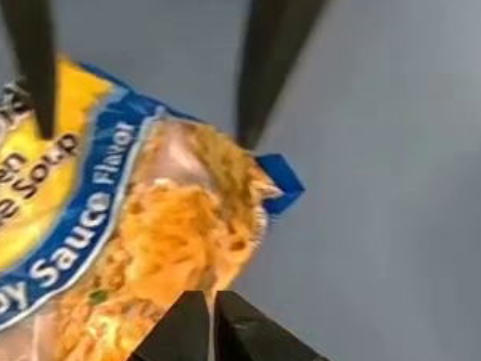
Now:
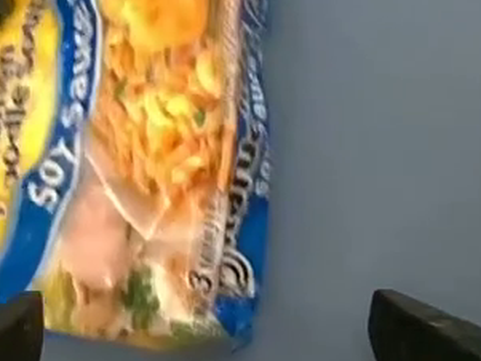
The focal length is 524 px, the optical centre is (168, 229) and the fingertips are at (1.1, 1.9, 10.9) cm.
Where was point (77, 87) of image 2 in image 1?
[62, 256]
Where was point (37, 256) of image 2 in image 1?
out of view
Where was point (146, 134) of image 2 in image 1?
[94, 346]
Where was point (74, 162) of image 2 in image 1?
[22, 311]
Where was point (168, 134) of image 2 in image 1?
[109, 359]
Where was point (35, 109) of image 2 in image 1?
[14, 233]
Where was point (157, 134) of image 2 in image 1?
[101, 353]
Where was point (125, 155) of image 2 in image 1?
[67, 345]
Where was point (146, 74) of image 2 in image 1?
[123, 307]
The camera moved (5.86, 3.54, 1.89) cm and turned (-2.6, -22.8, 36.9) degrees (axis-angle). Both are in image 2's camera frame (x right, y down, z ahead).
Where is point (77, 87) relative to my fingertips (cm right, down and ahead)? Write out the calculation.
Same point in image 1: (62, 256)
Lens distortion: small
Without the rotation = (62, 256) rotated by (2.6, 22.8, -36.9) degrees = (289, 226)
Disparity in x = 289 - 77 = 212 px
Pixels from centre = 289 - 168 = 121 px
Depth = (focal length * move right - pixels from centre * move ahead) / disparity = (524 * 5.86 - 121 * 1.89) / 212 = (3070.64 - 228.69) / 212 = 2841.95 / 212 = 13.4 cm
Right of the camera = (x - centre x) * depth / focal length = (77 - 168) * 13.4 / 524 = -2.3 cm
Down from the camera = (y - centre y) * depth / focal length = (87 - 229) * 13.4 / 524 = -3.6 cm
Offset = (right, down, depth) - fingertips = (-2.3, -3.6, 13.4) - (1.1, 1.9, 10.9) = (-3.4, -5.5, 2.5) cm
Between the fingers? no
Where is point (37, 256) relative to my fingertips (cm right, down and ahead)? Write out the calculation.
Same point in image 1: out of view, so can't triangulate
Depth by eye ~ 13.8 cm
Right of the camera = (x - centre x) * depth / focal length = (37 - 168) * 13.8 / 524 = -3.5 cm
Down from the camera = (y - centre y) * depth / focal length = (256 - 229) * 13.8 / 524 = 0.7 cm
Offset = (right, down, depth) - fingertips = (-3.5, 0.7, 13.8) - (1.1, 1.9, 10.9) = (-4.6, -1.2, 2.9) cm
Between the fingers? no
